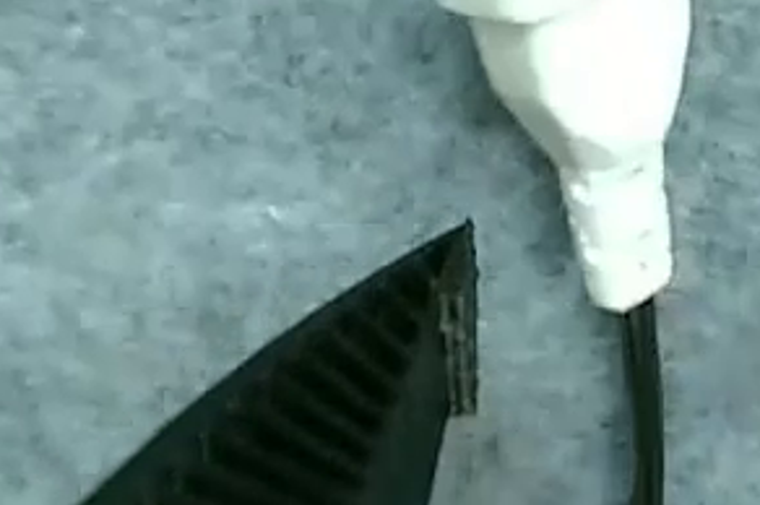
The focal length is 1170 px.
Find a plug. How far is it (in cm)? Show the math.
Position in the image: (579, 32)
Edges: (440, 2), (688, 29)
Size in the image = √((688 - 440)² + (29 - 2)²) = 249 px
True size ≈ 2.3 cm
Distance from the camera = focal length · true size / size in the image = 1170 · 2.3 / 249 = 10.8 cm
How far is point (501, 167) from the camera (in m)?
0.12
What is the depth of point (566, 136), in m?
0.11
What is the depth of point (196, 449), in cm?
9.4
